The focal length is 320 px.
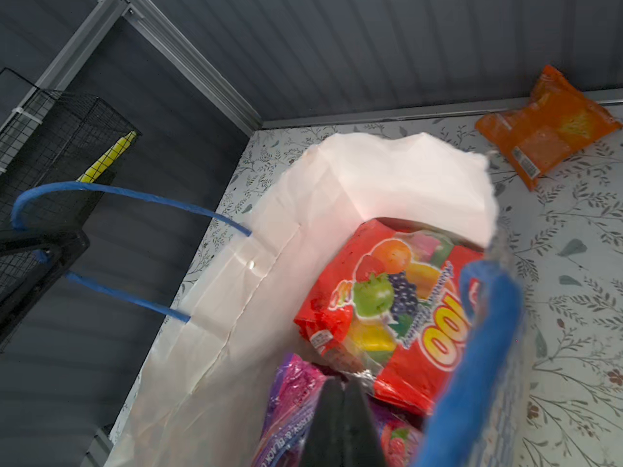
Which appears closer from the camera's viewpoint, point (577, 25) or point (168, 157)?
point (577, 25)

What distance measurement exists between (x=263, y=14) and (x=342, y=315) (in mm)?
532

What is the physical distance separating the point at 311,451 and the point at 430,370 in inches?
7.03

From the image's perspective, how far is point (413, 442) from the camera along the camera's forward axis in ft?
0.698

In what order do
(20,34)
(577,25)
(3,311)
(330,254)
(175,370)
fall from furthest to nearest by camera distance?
(20,34), (577,25), (330,254), (175,370), (3,311)

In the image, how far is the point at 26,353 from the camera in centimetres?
63.6

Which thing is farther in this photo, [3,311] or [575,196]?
[575,196]

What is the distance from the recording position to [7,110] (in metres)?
0.559

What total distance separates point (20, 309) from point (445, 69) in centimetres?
58.2

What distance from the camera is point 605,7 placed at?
0.341m

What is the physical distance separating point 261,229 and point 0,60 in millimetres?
562

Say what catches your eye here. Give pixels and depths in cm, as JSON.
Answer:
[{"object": "small orange packet", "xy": [548, 129], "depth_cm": 40.2}]

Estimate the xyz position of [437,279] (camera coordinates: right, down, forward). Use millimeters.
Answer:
(99, 33, 248)

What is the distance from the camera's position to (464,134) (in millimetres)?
512

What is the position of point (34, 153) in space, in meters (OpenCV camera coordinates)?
(-0.459, -0.128, 0.585)

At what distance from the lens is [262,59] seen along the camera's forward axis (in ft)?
2.222

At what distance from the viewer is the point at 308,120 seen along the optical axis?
774 millimetres

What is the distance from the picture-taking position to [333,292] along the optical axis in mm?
283
